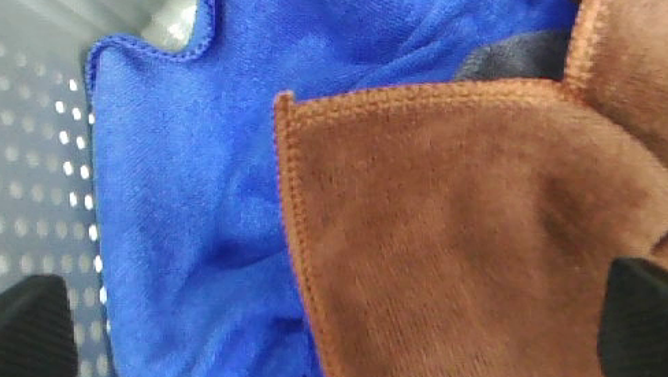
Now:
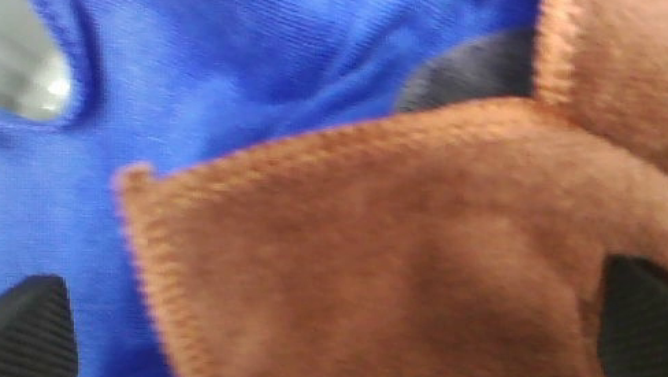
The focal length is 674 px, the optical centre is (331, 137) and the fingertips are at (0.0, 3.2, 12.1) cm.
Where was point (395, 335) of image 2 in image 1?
[437, 242]
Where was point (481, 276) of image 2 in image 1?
[504, 208]
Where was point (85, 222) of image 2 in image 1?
[195, 138]
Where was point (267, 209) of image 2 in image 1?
[365, 135]
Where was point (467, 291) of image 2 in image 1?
[492, 218]
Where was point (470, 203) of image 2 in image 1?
[504, 151]
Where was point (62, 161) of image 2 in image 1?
[180, 87]
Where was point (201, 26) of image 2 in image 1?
out of view
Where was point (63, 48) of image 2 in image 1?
out of view
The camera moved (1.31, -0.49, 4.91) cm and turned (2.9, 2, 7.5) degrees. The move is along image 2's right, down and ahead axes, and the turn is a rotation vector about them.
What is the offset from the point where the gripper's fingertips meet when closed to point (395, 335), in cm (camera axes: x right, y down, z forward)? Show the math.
In image 1: (437, 242)
Lens distortion: small
With the camera's turn undone = (437, 242) rotated by (-2.9, -2, -7.5) degrees = (429, 263)
Parallax in y = 263 − 335 = -72 px
Pixels from centre = 263 − 137 = 126 px
Depth = (focal length × move down − pixels from centre × move ahead) / parallax = (674 × (-0.49) − 126 × 4.91) / (-72) = (-330.26 − 618.66) / (-72) = -948.92 / (-72) = 13.2 cm
Right of the camera = (x − centre x) × depth / focal length = (395 − 331) × 13.2 / 674 = 1.3 cm
Down from the camera = (y − centre y) × depth / focal length = (335 − 137) × 13.2 / 674 = 3.9 cm
From the fingertips = (right, down, depth) − fingertips = (1.3, 3.9, 13.2) − (0.0, 3.2, 12.1) = (1.3, 0.7, 1.1) cm
Would closing now pinch that exact spot? maybe
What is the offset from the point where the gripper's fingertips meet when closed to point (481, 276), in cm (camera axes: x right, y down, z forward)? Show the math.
In image 1: (504, 208)
Lens distortion: small
With the camera's turn undone = (504, 208) rotated by (-2.9, -2, -7.5) degrees = (490, 220)
Parallax in y = 220 − 276 = -56 px
Pixels from centre = 220 − 137 = 83 px
Depth = (focal length × move down − pixels from centre × move ahead) / parallax = (674 × (-0.49) − 83 × 4.91) / (-56) = (-330.26 − 407.53) / (-56) = -737.79 / (-56) = 13.2 cm
Right of the camera = (x − centre x) × depth / focal length = (481 − 331) × 13.2 / 674 = 2.9 cm
Down from the camera = (y − centre y) × depth / focal length = (276 − 137) × 13.2 / 674 = 2.7 cm
From the fingertips = (right, down, depth) − fingertips = (2.9, 2.7, 13.2) − (0.0, 3.2, 12.1) = (2.9, -0.5, 1.1) cm
Would closing now pinch that exact spot? maybe
